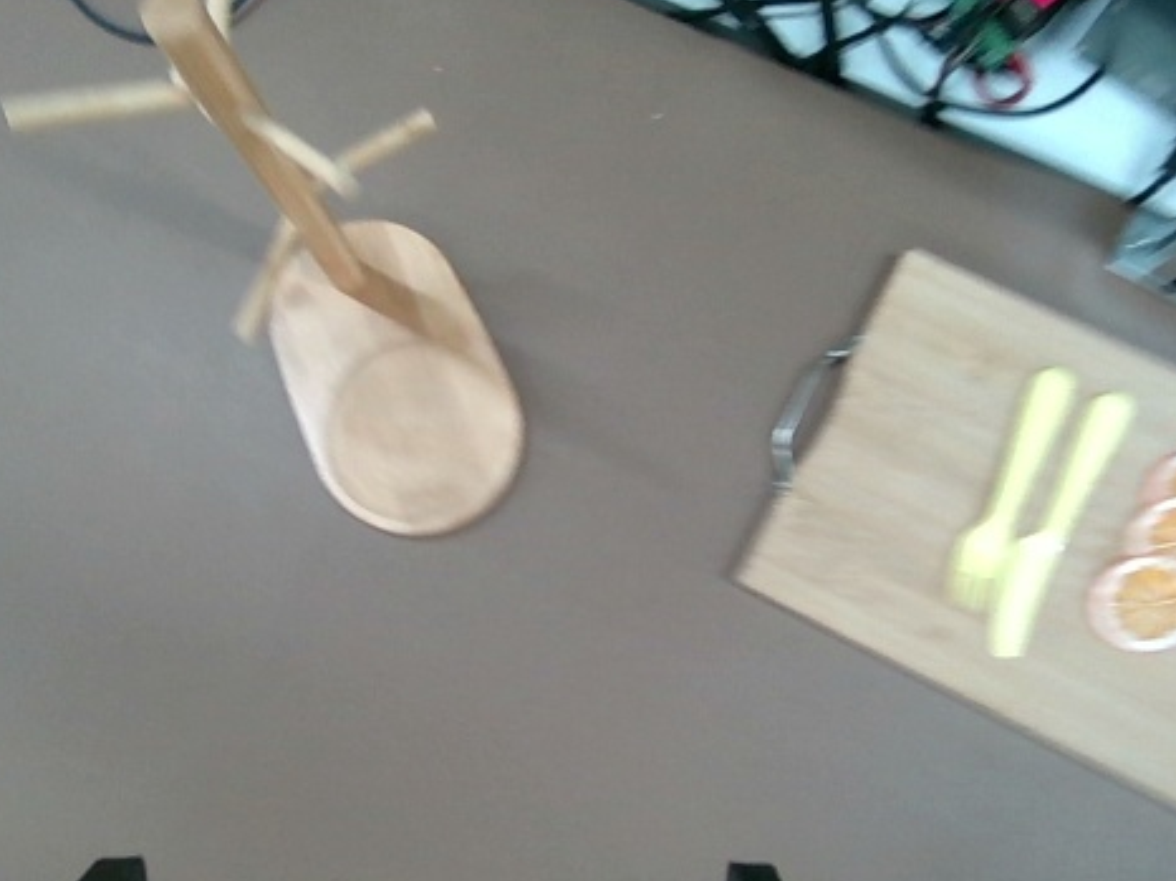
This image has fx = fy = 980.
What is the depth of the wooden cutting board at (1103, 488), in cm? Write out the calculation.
True size ~ 23.8 cm
Edges: (992, 711), (1165, 365)
Size in pixels = sqrt((1165 - 992)**2 + (711 - 365)**2) = 387 px
Distance = focal length * true size / size in pixels = 980 * 23.8 / 387 = 60.3 cm
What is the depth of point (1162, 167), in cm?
61.9
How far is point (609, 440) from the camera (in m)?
0.638
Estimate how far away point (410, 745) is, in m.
0.631
